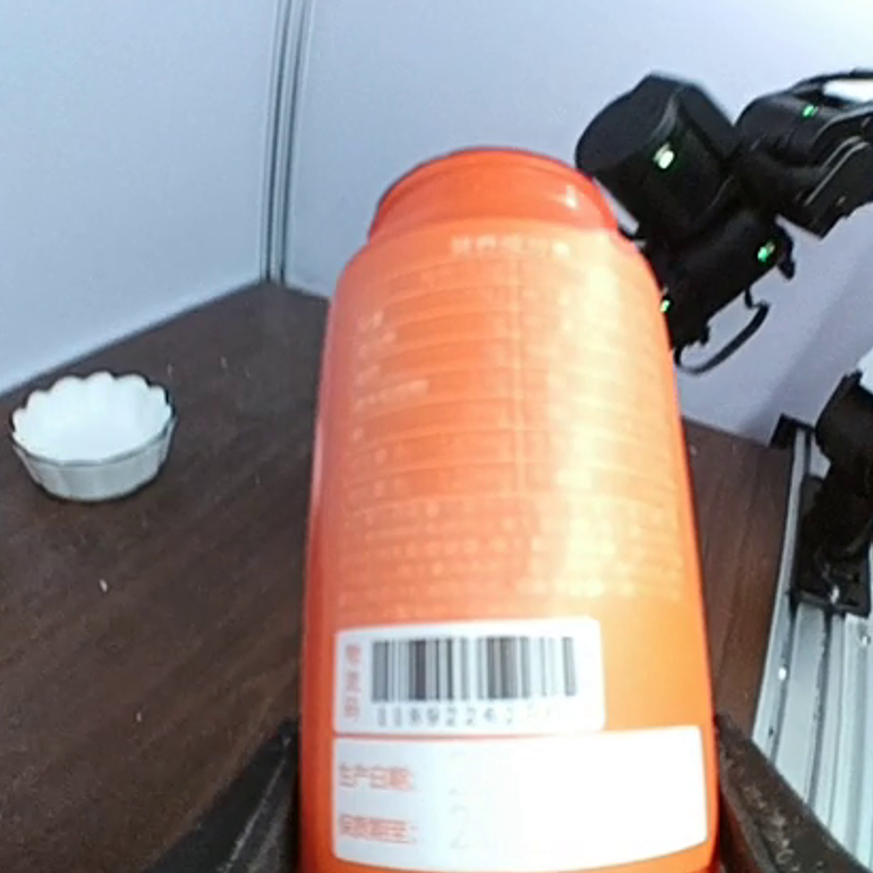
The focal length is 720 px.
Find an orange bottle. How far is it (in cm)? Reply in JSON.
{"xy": [507, 695], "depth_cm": 6.3}
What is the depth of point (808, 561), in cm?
54.5
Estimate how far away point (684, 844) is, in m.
0.062
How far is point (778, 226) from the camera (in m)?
0.357
